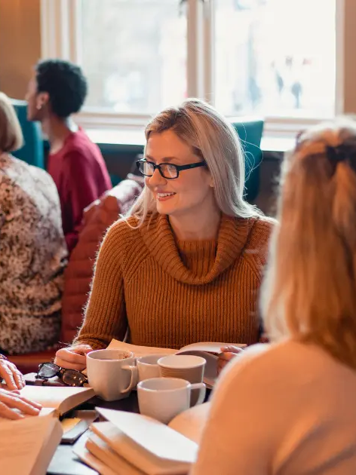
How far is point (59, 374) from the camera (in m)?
2.820
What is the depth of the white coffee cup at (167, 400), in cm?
257.2
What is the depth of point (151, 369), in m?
2.692
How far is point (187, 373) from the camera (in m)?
2.651
